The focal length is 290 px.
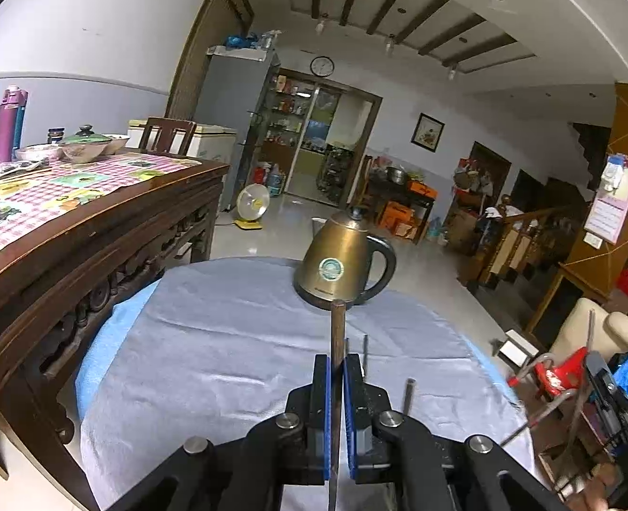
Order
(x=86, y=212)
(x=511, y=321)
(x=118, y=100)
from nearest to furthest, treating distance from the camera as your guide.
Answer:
(x=86, y=212)
(x=118, y=100)
(x=511, y=321)

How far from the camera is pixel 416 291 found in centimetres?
250.2

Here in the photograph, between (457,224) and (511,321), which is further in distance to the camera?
(457,224)

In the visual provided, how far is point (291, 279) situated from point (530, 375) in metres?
2.022

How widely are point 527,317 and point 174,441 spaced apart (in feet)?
9.461

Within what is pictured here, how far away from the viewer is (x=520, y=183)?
179.90 inches

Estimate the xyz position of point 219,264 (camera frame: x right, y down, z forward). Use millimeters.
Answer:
(-237, 20, 712)

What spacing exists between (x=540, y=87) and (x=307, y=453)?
14.776 feet

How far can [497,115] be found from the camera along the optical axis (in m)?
4.090

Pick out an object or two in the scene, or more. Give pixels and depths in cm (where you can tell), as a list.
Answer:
- beige chair (585, 322)
- flat metal utensil handle (337, 327)
- dark wooden table (70, 227)
- brass-coloured kettle (344, 265): 63.9 cm
- grey cloth-covered table (218, 332): 48.7 cm

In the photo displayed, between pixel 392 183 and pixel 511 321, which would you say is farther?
pixel 392 183

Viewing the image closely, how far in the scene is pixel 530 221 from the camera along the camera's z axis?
272.9 cm

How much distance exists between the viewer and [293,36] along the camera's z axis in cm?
359.4

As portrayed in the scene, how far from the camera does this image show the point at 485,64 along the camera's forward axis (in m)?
2.646

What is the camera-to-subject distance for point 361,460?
2.39 inches

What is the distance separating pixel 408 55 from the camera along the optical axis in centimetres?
342.2

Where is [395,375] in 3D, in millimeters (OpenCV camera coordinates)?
(155, 226, 508)

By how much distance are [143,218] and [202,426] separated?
1.272 ft
